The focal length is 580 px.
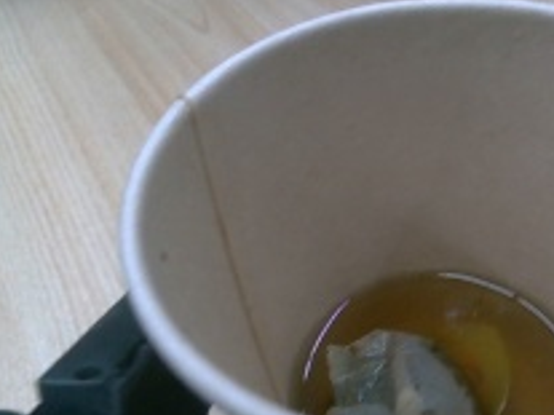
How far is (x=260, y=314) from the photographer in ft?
0.32

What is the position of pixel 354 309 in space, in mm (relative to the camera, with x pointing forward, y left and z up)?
(115, -16, -20)

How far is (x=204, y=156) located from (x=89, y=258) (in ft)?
0.35

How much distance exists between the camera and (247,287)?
0.310 feet

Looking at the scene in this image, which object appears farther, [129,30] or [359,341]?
[129,30]

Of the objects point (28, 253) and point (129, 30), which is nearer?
point (28, 253)

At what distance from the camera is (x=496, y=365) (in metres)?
0.10

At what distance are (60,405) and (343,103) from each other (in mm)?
58

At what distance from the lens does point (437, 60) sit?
0.09 meters

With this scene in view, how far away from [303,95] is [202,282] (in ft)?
0.11

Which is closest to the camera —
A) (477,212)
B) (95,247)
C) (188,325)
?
(188,325)

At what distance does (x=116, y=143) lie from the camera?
0.716 feet

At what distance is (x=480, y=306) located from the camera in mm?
108

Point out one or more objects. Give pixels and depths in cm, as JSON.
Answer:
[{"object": "paper cup", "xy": [475, 279], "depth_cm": 11.5}, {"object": "soggy tea bag", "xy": [402, 384], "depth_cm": 9.3}]

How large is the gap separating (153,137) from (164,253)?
15 millimetres

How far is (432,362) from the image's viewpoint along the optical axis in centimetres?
9.6

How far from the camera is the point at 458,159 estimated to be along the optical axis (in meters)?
0.10

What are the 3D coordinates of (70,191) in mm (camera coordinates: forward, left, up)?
(203, 66, 5)
